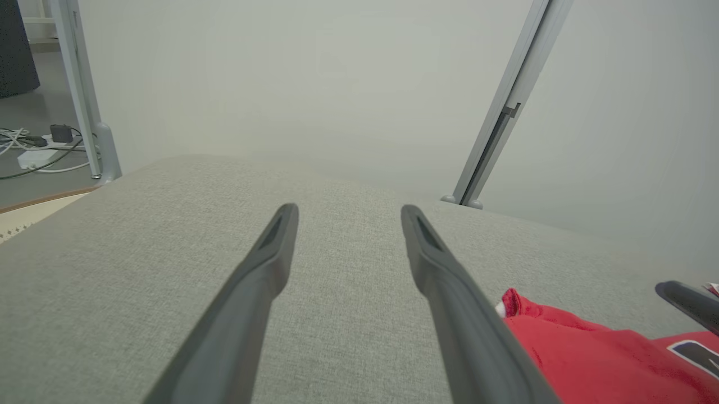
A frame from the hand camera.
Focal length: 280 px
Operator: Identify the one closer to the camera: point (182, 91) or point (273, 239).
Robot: point (273, 239)
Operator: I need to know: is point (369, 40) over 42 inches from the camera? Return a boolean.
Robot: false
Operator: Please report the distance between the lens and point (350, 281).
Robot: about 9.8 inches
